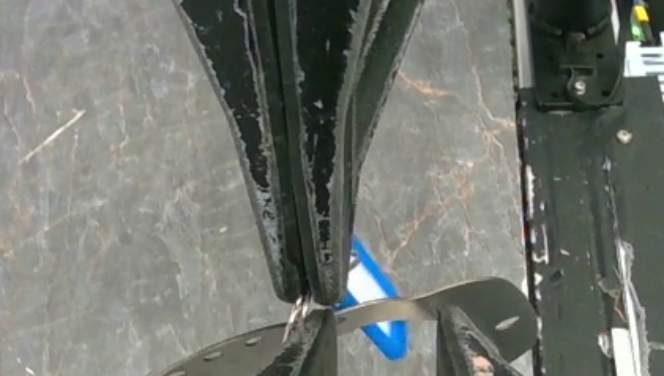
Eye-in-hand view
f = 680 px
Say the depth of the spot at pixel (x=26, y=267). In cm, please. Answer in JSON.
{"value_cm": 53.2}
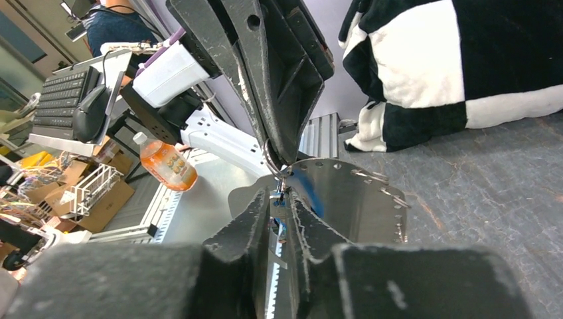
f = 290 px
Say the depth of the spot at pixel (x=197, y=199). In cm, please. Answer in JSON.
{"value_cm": 78.7}
